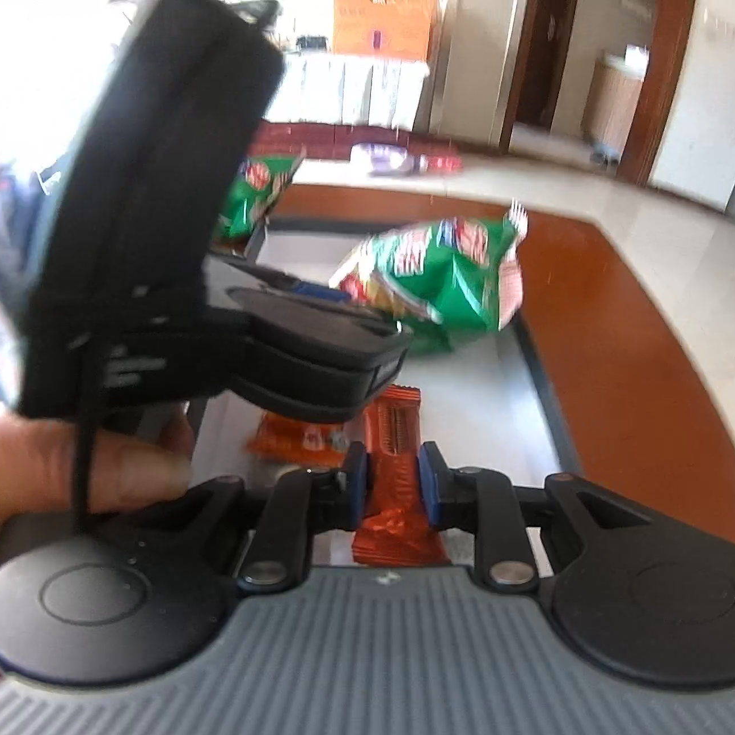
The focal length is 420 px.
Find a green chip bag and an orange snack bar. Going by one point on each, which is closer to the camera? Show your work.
Green chip bag: pixel (447, 277), depth ~ 22.5 cm
Orange snack bar: pixel (393, 533), depth ~ 10.9 cm
Comparison: 10.9 < 22.5
Answer: orange snack bar
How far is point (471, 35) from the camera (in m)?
1.642
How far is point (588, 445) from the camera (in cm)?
23.3
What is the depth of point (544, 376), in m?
0.212
